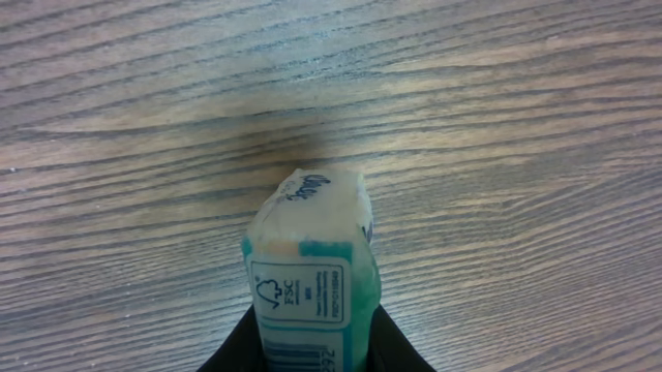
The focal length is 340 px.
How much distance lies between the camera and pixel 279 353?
0.066 metres

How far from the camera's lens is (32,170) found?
0.436 feet

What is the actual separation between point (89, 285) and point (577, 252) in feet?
0.783

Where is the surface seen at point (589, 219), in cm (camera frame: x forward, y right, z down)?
(17.4, 13.7, 1.9)

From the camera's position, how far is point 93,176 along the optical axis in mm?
137

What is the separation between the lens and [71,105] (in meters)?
0.131

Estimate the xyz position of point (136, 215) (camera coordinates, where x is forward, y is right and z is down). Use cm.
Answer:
(14.2, -8.2, 1.3)

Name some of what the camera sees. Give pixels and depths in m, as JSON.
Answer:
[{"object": "teal-and-white tissue pack", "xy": [311, 248], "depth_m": 0.060}]

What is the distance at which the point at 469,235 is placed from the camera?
166 millimetres

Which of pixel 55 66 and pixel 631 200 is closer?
pixel 55 66

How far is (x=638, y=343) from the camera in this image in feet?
0.634

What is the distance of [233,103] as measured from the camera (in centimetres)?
13.9

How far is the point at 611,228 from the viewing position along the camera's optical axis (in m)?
0.177

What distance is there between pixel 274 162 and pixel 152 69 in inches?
2.39

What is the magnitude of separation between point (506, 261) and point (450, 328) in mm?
45

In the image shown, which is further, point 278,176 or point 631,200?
point 631,200
